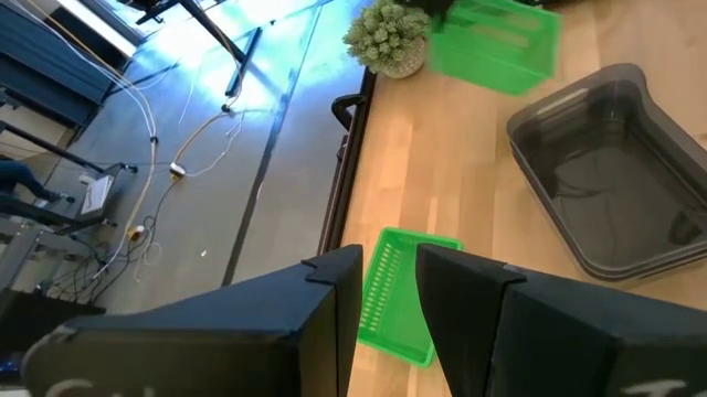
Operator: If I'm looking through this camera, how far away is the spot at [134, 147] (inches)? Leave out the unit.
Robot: 155.1
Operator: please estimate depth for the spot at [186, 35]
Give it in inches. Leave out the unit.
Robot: 186.5
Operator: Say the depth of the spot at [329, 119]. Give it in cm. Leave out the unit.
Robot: 251.1
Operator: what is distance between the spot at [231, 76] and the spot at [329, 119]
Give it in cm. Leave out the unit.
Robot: 168.2
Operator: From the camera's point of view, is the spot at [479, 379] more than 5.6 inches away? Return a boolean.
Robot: false
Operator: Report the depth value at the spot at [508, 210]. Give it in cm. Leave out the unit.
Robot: 48.6
